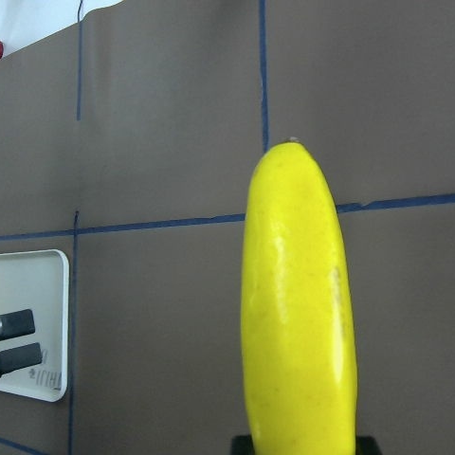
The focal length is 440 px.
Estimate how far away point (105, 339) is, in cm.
72.2
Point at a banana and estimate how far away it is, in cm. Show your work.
Pixel: (297, 319)
Opposite edges: (241, 302), (349, 296)
Apparent span = √((349 - 241)² + (302 - 296)²) = 108 px
Physical span ≈ 3.6 cm
Distance from the camera = focal length × physical span / apparent span = 440 × 3.6 / 108 = 14.7 cm
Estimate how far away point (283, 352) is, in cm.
13.4
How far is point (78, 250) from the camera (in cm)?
77.8
